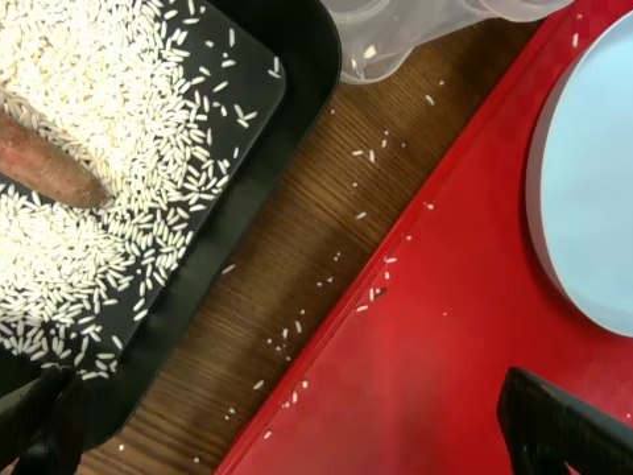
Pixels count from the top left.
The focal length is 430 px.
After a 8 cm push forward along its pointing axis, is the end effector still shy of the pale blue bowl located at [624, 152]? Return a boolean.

True

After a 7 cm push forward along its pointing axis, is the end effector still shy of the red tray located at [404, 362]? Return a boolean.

True

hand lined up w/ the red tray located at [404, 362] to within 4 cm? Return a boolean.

False

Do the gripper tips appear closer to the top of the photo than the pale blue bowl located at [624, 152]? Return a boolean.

False

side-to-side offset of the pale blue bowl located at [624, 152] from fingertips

0.193 m to the right

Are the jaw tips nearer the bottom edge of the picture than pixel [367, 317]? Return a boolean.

True

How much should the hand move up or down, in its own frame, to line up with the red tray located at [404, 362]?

0.087 m down

